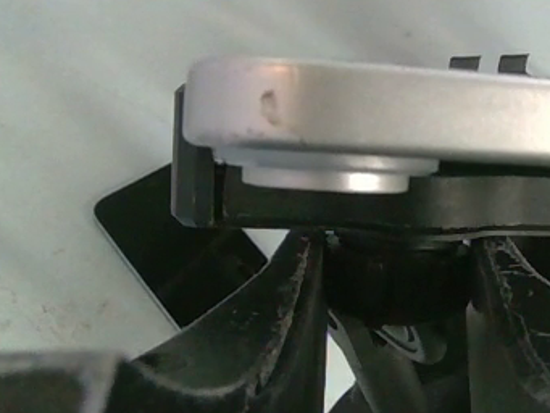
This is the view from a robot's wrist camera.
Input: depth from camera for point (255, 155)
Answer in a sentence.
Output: The range from the camera to point (255, 155) is 10.1 cm.
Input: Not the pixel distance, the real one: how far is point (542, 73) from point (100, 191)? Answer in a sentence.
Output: distance from point (542, 73) to point (100, 191) is roughly 39.8 cm
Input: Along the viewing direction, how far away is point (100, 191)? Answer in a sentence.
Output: The camera is separated from point (100, 191) by 49.3 cm.
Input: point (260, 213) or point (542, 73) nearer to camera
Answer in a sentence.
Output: Of the two, point (260, 213) and point (542, 73), the one nearest the camera is point (260, 213).
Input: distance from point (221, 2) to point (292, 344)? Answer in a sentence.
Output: The distance from point (221, 2) to point (292, 344) is 55.5 cm.
